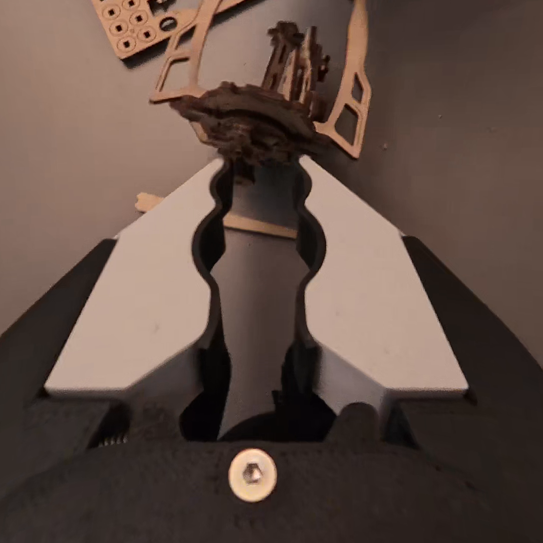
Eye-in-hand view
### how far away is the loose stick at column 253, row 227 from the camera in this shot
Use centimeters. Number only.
17.9

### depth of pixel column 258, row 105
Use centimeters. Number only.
12.5

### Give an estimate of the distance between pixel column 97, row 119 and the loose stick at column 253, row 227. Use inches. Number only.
4.0

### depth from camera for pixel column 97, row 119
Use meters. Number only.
0.197

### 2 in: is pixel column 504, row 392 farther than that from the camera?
Yes.

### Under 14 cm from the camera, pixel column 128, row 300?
Yes.

